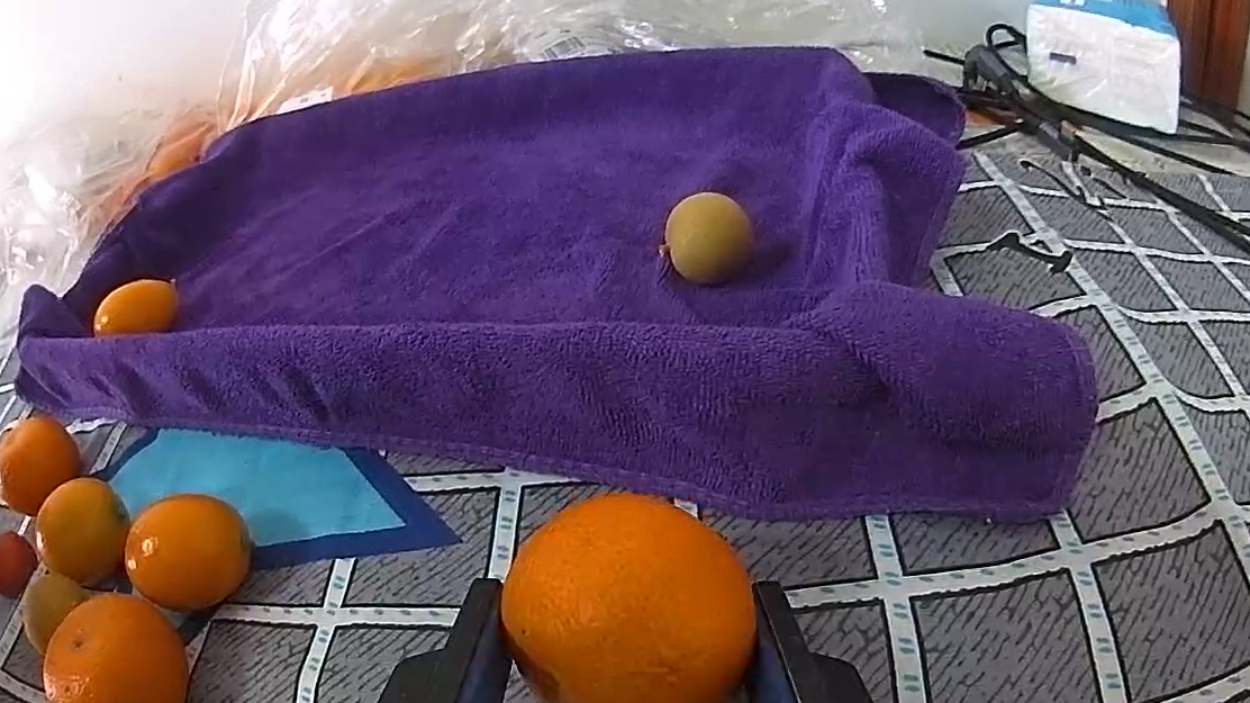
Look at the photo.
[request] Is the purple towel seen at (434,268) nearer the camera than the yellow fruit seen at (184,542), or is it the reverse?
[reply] The yellow fruit is nearer.
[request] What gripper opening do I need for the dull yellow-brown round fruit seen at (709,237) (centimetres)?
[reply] It's about 2.6 cm across.
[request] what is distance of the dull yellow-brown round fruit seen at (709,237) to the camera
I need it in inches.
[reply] It's roughly 7.6 in from the lens.
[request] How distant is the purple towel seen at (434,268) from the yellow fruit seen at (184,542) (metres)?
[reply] Somewhere around 0.133 m.
